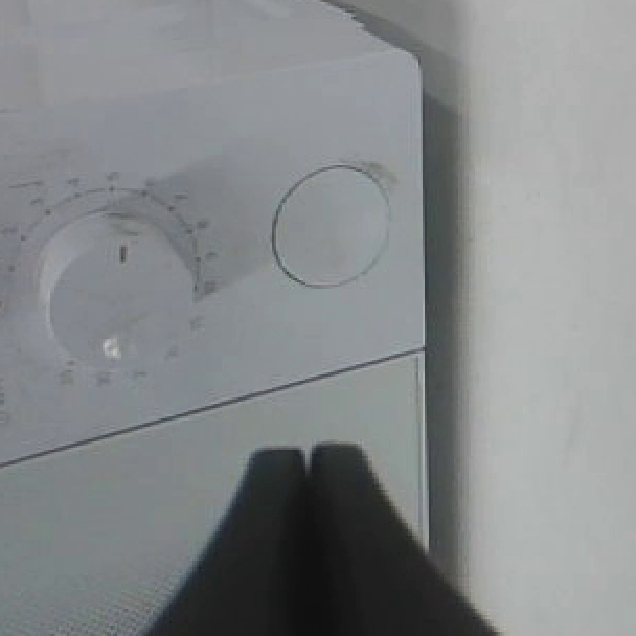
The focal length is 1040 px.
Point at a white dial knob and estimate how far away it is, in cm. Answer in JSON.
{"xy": [114, 277], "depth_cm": 24.9}
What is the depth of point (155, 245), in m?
0.252
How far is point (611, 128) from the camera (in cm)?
23.8
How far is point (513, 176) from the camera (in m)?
0.280
